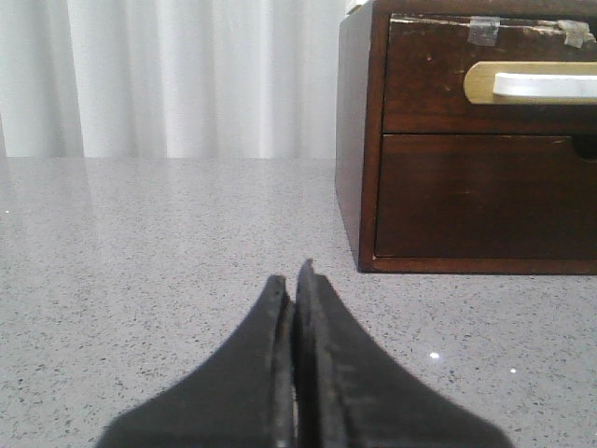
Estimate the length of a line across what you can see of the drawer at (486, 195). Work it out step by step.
Physical span ≈ 10.0 cm
Endpoints: (485, 258), (487, 135)
Apparent span = √((487 - 485)² + (258 - 135)²) = 123 px
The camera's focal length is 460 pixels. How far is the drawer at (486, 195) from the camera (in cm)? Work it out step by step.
Distance from the camera = focal length × physical span / apparent span = 460 × 10.0 / 123 = 37.4 cm
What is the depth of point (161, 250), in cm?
42.8
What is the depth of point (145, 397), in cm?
24.5
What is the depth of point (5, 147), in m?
0.803
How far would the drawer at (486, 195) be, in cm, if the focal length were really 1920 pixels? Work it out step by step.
Distance from the camera = focal length × physical span / apparent span = 1920 × 10.0 / 123 = 156.1 cm
